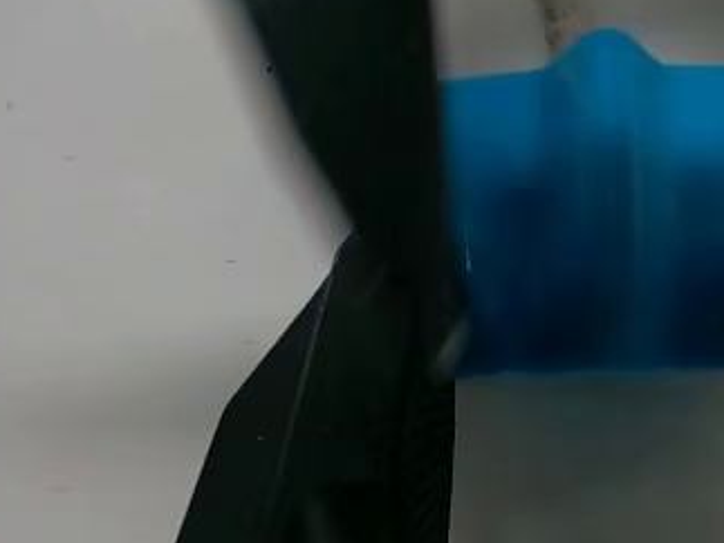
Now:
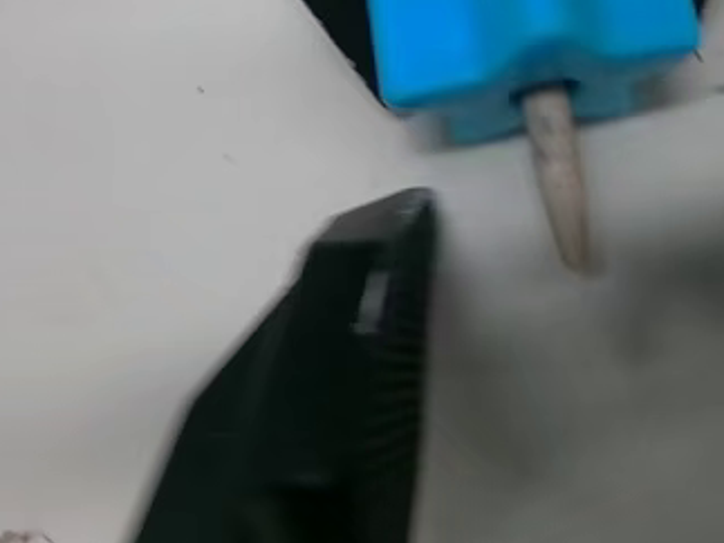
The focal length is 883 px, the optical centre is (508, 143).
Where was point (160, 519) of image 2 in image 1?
on the gripper
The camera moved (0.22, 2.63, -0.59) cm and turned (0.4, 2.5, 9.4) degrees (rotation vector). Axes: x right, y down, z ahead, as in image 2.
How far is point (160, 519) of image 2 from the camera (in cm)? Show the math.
Match in image 1: it moves with the camera, so can't triangulate
Depth ≈ 6.0 cm
